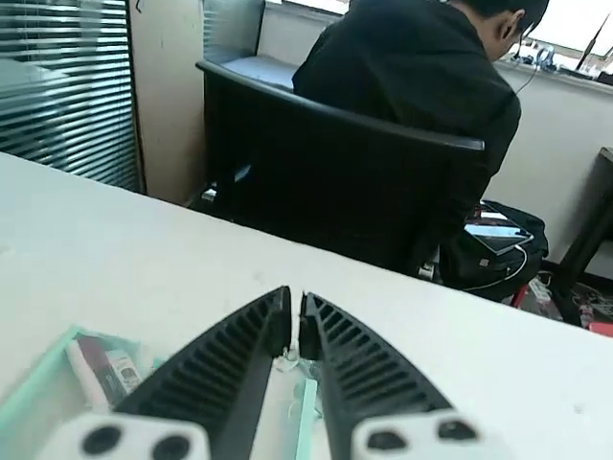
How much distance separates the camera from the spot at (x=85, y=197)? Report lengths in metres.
0.571

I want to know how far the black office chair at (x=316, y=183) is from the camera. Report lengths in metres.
0.820

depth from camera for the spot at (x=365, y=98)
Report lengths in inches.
30.4

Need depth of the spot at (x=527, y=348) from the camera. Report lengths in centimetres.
51.2

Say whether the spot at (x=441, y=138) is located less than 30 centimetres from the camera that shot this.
Nope.

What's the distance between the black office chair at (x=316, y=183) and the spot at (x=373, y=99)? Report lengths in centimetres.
18.3

